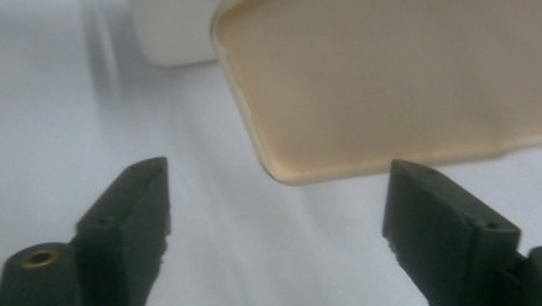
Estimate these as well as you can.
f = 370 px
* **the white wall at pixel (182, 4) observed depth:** 8 in.
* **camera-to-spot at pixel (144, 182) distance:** 3 in.
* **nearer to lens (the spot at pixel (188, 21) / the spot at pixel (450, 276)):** The spot at pixel (450, 276).
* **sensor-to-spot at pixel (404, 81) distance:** 5 in.
